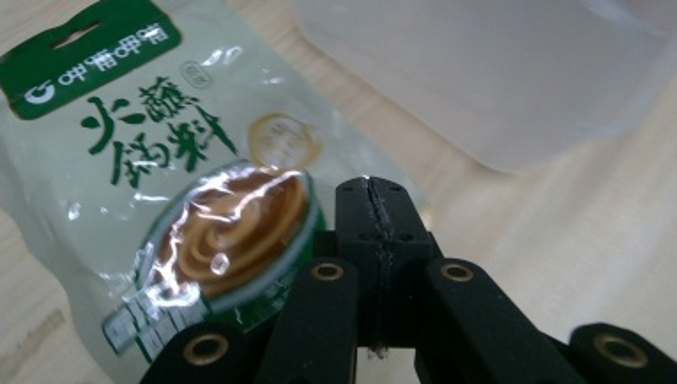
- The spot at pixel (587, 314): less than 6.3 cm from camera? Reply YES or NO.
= NO
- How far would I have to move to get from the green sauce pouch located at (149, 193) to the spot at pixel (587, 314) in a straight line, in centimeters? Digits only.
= 17.0
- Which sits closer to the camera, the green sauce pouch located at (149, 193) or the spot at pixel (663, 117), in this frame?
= green sauce pouch located at (149, 193)
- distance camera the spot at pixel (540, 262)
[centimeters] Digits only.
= 15.0
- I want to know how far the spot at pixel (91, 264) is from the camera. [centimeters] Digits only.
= 14.1
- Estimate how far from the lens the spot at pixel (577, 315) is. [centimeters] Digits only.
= 14.4
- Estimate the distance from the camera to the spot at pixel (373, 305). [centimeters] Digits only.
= 8.1
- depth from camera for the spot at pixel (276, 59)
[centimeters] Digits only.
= 17.6
